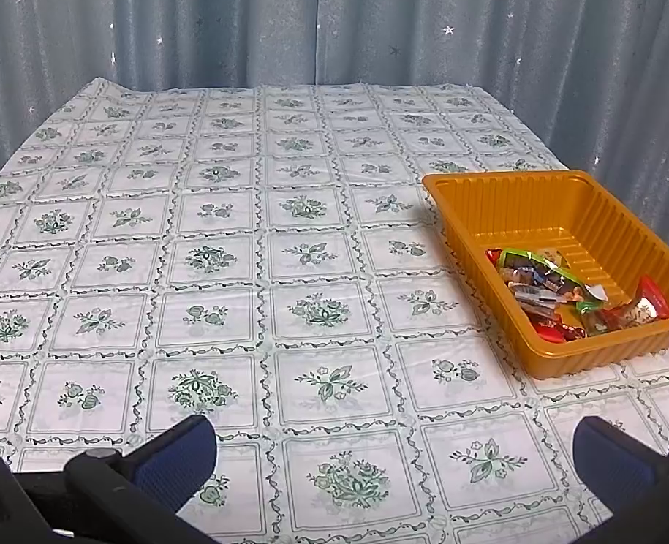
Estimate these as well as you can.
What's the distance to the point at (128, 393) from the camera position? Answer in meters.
0.399 meters

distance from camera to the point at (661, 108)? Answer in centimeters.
118.4 centimeters

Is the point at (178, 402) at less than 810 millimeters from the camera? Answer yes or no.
yes

